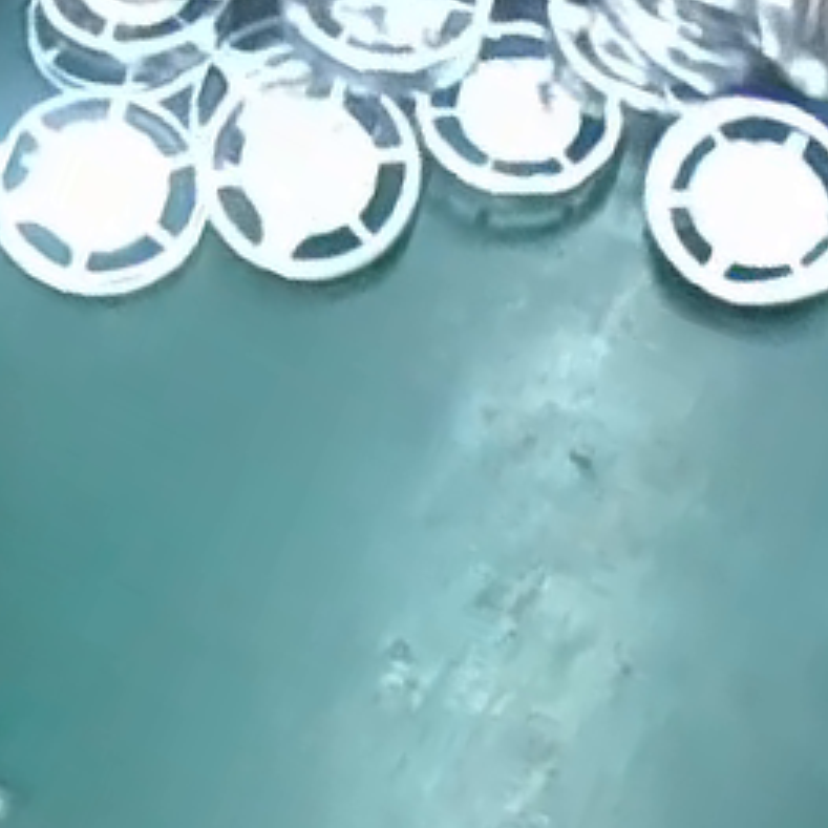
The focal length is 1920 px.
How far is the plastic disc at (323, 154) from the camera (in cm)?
35.6
